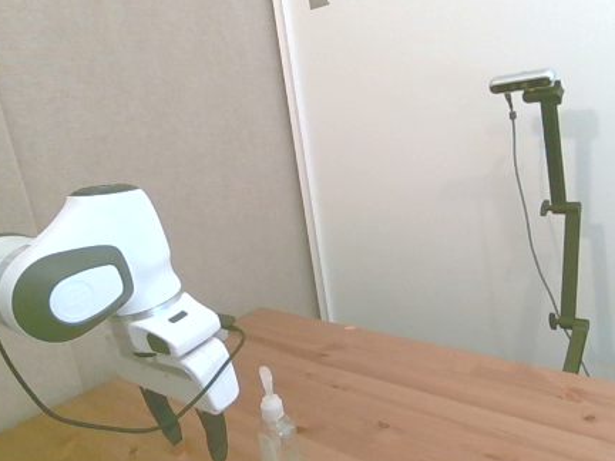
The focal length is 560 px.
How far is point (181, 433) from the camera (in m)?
0.738
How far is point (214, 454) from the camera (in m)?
0.666
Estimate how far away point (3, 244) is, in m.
0.571
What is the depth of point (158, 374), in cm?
65.3
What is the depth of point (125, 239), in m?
0.571
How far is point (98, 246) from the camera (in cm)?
54.3
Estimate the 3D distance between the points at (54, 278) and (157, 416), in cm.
28.4
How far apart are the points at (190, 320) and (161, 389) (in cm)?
11.8
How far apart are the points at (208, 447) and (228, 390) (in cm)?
10.4
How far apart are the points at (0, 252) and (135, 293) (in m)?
0.132
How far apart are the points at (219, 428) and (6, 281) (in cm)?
28.7
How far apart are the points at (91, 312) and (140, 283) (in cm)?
6.6
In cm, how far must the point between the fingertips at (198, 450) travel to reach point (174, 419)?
5.2
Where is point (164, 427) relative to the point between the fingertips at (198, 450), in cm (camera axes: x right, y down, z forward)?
-4.5, -2.7, 0.7
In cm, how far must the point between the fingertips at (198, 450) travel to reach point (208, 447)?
5.4
